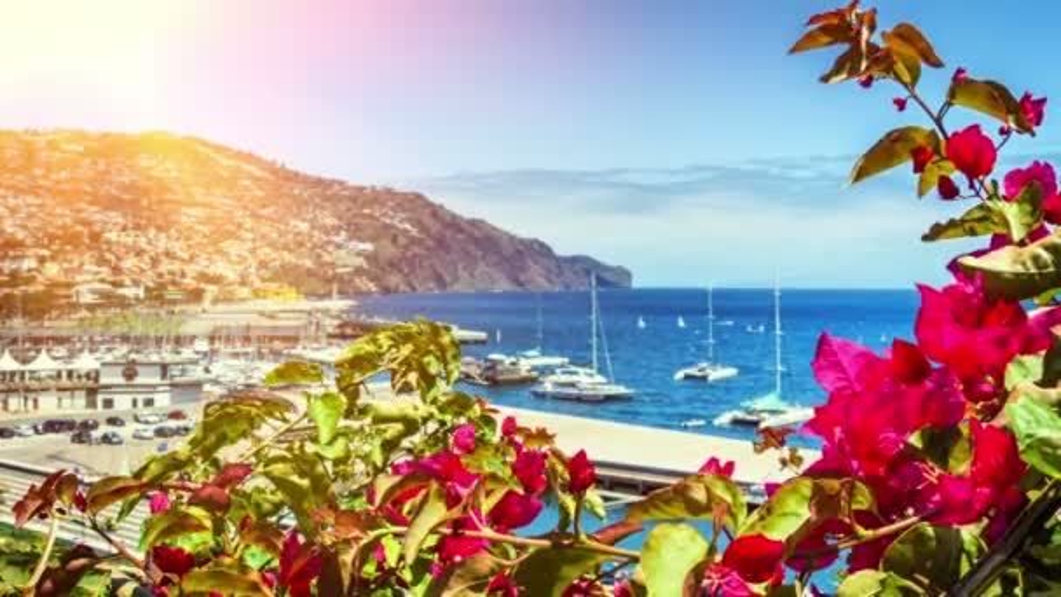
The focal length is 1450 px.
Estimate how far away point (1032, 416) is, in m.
0.795
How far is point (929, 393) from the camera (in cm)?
79.9
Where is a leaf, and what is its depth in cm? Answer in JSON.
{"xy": [807, 507], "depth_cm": 79.8}
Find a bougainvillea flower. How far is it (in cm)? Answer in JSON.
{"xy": [756, 559], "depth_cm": 79.7}
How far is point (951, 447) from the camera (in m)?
0.799
